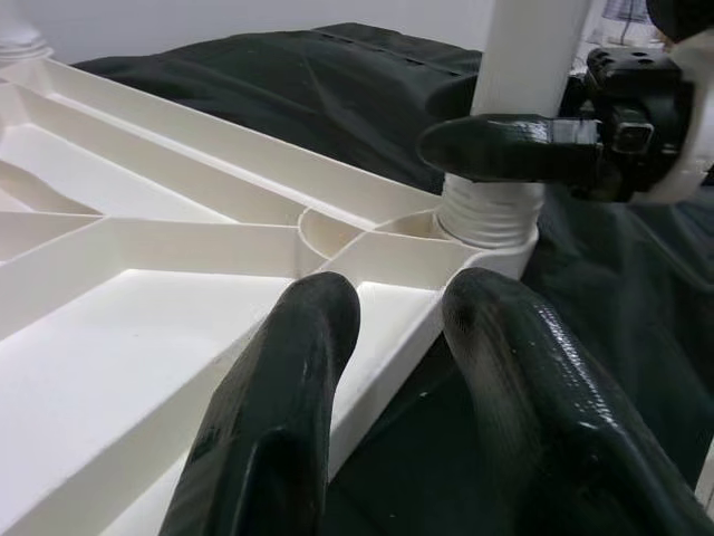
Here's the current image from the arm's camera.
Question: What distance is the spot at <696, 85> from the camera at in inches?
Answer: 6

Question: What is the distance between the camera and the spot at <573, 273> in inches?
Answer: 11

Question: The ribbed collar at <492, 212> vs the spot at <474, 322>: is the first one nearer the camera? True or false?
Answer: False

